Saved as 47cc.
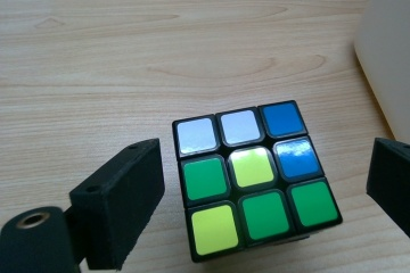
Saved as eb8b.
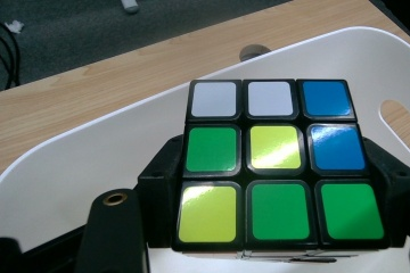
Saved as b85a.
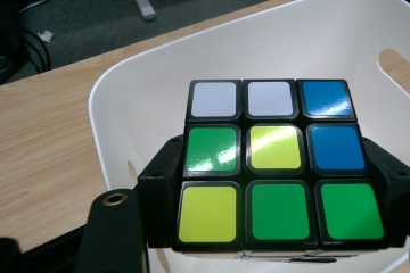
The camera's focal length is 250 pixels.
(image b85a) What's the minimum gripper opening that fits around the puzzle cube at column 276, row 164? 2.3 inches.
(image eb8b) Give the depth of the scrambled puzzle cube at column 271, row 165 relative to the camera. 3.1 inches.
